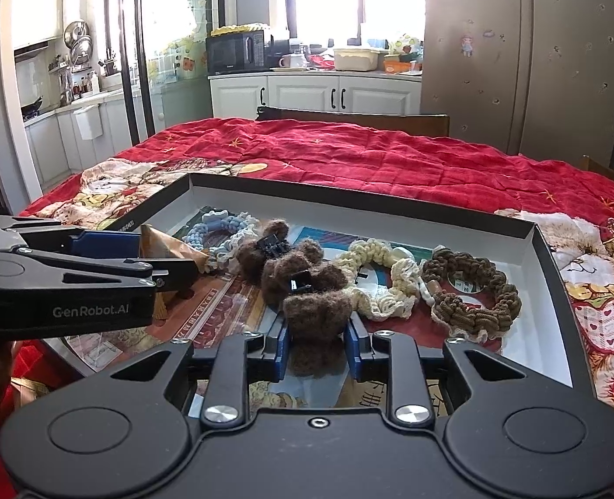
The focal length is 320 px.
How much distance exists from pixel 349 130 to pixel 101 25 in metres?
3.867

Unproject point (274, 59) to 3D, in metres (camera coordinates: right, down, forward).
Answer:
(-0.212, -1.180, 1.778)

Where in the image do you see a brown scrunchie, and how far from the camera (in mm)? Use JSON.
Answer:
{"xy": [473, 288], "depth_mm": 200}

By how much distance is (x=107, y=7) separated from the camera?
91.28 inches

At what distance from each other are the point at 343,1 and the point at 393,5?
0.345 metres

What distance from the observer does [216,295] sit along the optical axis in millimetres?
210

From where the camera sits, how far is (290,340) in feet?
0.415

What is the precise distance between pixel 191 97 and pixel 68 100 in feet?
6.789

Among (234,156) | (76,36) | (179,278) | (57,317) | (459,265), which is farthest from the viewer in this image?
(76,36)

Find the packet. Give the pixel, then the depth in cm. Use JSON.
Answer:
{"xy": [162, 245], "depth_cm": 18.7}

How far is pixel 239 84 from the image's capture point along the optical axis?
71.71 inches

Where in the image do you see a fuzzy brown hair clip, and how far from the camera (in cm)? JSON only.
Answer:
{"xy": [315, 310], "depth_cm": 12.7}

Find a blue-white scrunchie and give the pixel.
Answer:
(224,232)

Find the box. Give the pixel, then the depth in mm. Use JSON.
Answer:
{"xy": [364, 201], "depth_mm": 256}

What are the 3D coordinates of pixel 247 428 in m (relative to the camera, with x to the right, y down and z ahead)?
(-0.011, 0.034, 0.054)

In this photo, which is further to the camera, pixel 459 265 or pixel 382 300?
pixel 459 265

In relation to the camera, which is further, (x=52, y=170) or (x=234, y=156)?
(x=52, y=170)

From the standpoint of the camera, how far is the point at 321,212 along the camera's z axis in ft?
0.879

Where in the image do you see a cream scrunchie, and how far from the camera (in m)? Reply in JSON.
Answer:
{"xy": [381, 280], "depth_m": 0.214}

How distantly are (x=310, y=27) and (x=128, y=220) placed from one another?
7.360 ft

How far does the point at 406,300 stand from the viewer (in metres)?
0.183

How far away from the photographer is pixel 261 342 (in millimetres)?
101

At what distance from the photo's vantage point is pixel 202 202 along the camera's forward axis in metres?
0.304
